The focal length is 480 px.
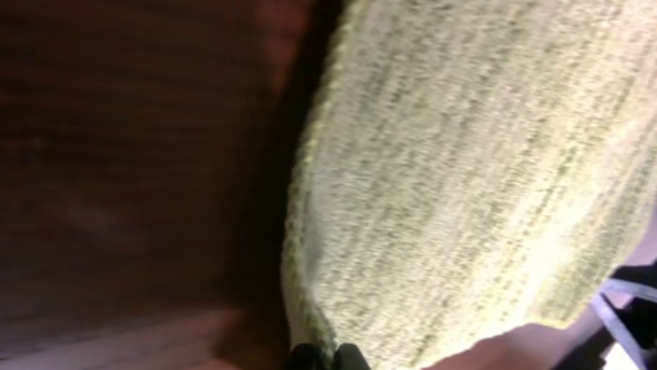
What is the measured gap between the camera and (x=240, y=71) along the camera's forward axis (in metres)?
0.074

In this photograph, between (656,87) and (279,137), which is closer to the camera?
(279,137)

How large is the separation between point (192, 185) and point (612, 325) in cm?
32.6

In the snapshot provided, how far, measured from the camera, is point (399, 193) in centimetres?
11.6

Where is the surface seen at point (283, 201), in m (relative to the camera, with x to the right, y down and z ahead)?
(-0.009, 0.003, 0.094)

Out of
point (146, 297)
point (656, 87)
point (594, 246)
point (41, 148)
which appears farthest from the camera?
point (594, 246)

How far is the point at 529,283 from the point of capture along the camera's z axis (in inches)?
8.67

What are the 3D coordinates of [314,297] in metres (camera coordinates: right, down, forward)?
(-0.003, 0.026, 0.110)

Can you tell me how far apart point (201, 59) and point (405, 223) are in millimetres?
73

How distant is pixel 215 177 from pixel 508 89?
0.275 ft

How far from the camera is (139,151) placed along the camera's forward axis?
0.224 feet

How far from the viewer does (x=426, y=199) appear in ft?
0.410

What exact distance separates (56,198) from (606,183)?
0.233 meters

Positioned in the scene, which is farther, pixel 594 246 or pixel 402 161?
pixel 594 246

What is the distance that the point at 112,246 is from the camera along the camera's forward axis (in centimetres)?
7.3

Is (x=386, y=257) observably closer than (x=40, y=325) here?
No

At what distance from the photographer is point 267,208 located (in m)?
0.092

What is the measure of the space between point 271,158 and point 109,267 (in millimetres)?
32

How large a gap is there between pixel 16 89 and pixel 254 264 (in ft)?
0.180

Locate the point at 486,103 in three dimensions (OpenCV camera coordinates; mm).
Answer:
(40, -20, 122)

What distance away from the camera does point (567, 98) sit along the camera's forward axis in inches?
5.99

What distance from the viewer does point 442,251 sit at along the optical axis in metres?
0.145

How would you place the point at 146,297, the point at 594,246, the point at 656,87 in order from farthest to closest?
the point at 594,246
the point at 656,87
the point at 146,297
